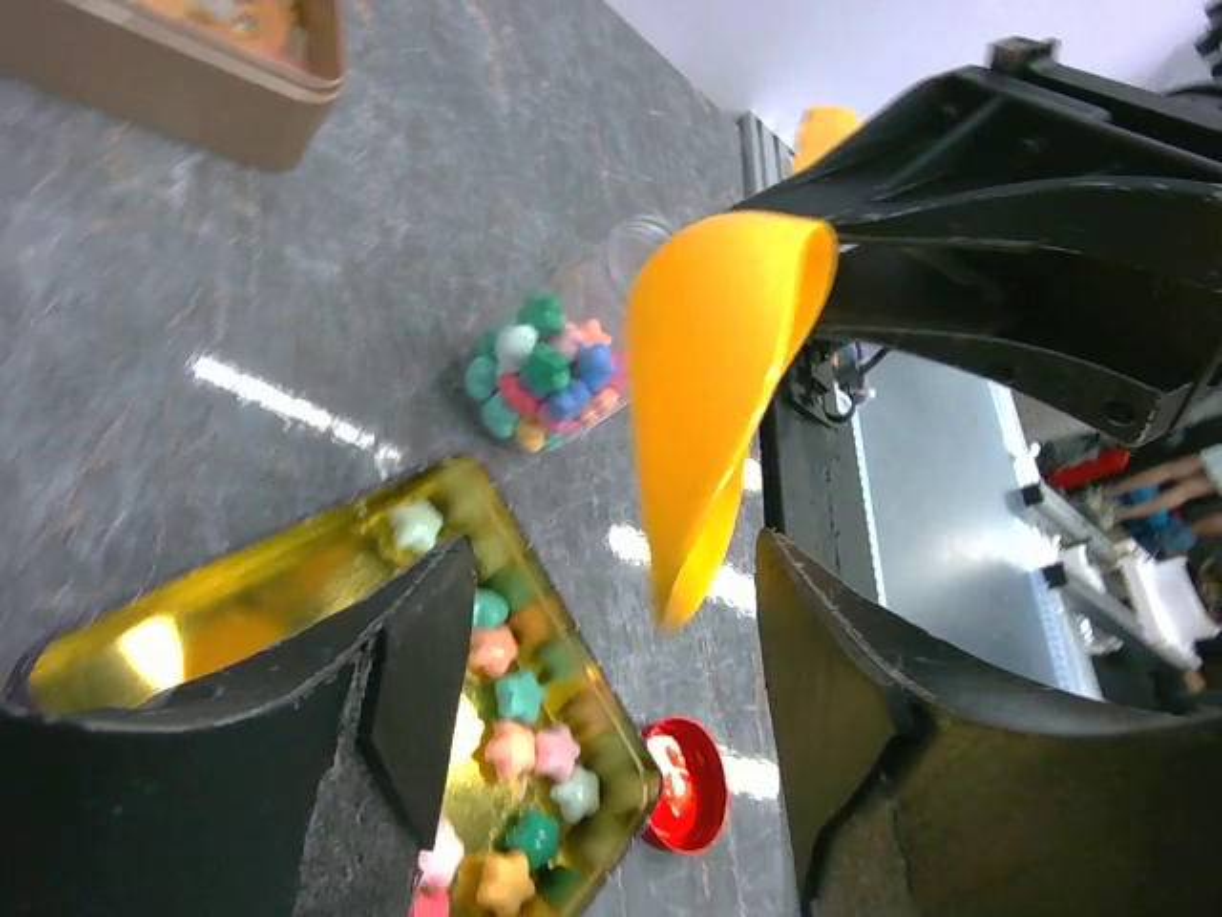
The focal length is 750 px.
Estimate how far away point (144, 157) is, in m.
0.323
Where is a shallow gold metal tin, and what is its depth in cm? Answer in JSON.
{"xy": [222, 612], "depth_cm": 27.0}
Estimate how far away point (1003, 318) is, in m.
0.216
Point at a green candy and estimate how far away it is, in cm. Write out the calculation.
Pixel: (531, 835)
Opposite edges: (516, 820), (554, 855)
Size in the image = √((554 - 516)² + (855 - 820)²) = 52 px
Actual size ≈ 2.1 cm
Depth = focal length × actual size / size in the image = 750 × 2.1 / 52 = 30.3 cm
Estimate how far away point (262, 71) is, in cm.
31.5
